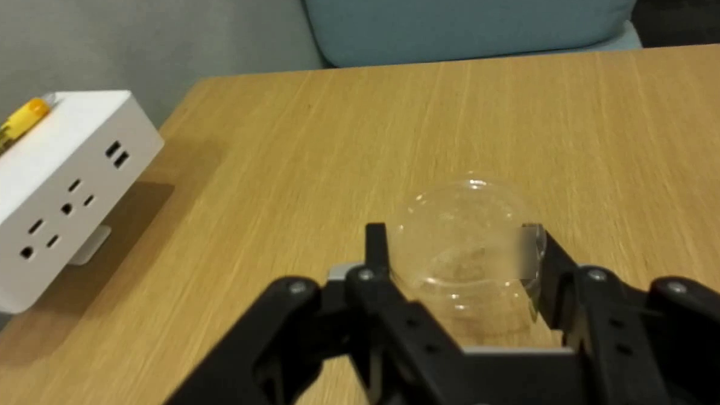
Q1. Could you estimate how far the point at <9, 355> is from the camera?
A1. approx. 27.7 centimetres

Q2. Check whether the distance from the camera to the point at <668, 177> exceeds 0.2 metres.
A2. yep

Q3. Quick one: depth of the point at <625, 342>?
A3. approx. 8.8 centimetres

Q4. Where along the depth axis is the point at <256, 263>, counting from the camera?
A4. approx. 28.8 centimetres

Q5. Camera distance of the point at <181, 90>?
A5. approx. 58.3 centimetres

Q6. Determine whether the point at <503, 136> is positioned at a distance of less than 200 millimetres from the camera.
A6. nope

